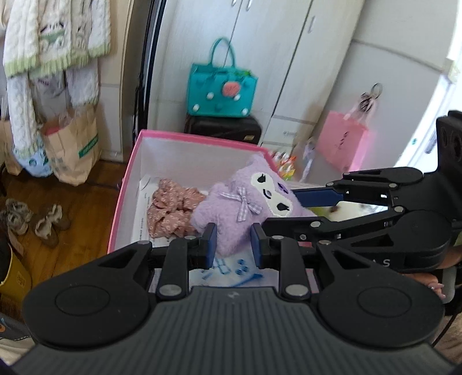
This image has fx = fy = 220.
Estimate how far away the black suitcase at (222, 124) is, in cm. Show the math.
Real size: about 36.0 cm
Edge pixels: (186, 119), (261, 131)
Size in pixels = sqrt((261 - 186)^2 + (131 - 119)^2) = 76 px
Distance from the camera = focal length * real size / size in pixels = 220 * 36.0 / 76 = 104.2 cm
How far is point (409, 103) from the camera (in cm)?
67.2
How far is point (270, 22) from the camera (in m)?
0.846
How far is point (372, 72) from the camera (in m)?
0.880
